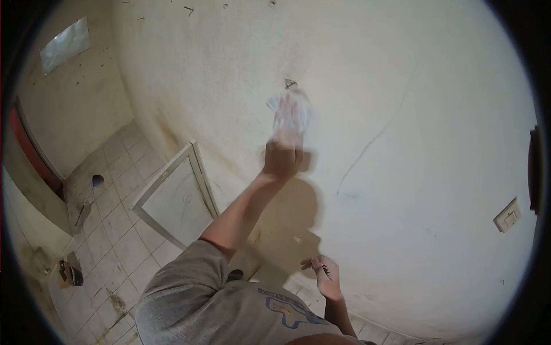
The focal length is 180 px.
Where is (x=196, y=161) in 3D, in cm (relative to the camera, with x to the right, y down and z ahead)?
(-39.4, -4.1, 85.1)

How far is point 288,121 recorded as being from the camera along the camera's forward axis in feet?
1.10

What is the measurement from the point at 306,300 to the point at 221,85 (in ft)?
4.89

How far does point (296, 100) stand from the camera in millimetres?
321

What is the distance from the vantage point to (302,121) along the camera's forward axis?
33.0 centimetres

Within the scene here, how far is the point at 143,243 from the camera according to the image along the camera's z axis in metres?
1.11

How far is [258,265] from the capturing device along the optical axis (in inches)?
50.10

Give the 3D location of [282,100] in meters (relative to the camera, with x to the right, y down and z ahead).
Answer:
(0.020, -0.141, 0.341)

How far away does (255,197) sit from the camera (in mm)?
370

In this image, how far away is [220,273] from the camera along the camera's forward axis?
0.29m

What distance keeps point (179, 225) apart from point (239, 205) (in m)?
0.74

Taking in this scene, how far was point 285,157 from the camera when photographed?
34.7 centimetres

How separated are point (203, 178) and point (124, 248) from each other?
1087 mm

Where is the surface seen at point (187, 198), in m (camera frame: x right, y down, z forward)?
(-0.479, 0.161, 0.896)

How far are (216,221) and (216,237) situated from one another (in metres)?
0.04

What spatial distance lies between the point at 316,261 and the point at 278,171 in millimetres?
235

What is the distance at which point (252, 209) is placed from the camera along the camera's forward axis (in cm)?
37.9
